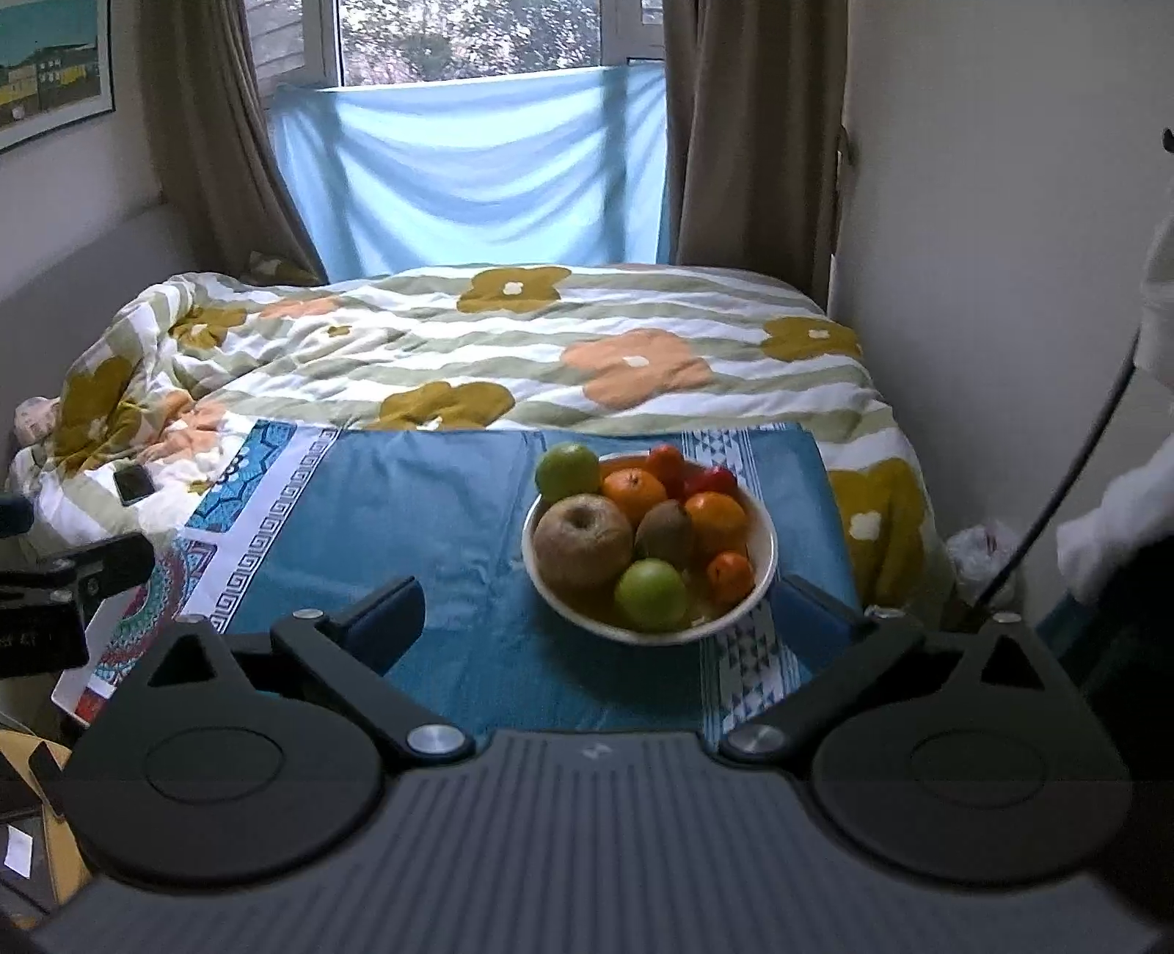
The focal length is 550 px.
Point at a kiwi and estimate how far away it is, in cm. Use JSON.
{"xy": [664, 533], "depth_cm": 39.6}
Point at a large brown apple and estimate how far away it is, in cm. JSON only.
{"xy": [582, 541], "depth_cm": 37.8}
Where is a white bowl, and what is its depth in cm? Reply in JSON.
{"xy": [763, 539], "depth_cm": 42.9}
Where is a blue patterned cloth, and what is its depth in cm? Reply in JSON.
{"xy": [456, 514], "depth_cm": 50.1}
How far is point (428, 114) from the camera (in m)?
1.45
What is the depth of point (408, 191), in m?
1.60
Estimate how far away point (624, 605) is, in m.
0.37
